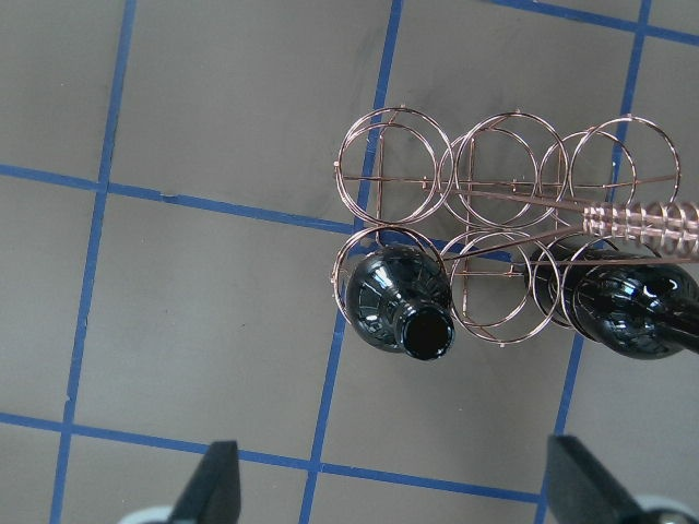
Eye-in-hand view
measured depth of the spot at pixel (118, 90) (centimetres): 47
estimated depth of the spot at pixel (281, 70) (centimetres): 47
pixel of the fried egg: not in this picture
